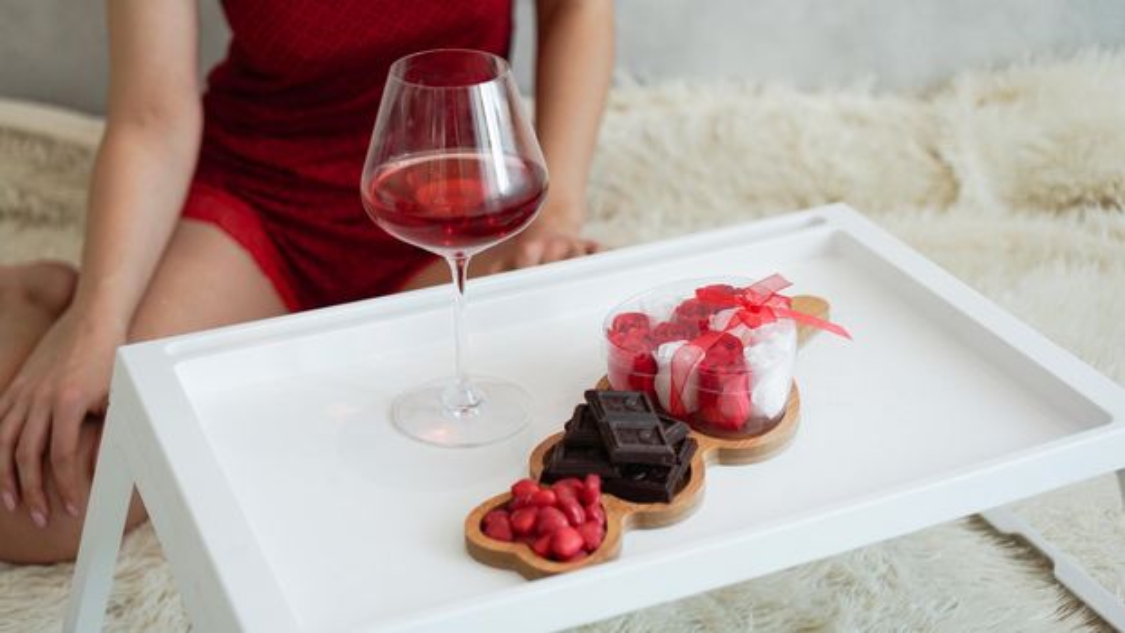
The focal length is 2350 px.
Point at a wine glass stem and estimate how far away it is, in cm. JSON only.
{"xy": [460, 386], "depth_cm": 138.7}
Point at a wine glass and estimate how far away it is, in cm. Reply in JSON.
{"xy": [454, 212], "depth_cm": 128.9}
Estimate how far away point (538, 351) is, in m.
1.467
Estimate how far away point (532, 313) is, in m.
1.501
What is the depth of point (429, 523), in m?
1.287
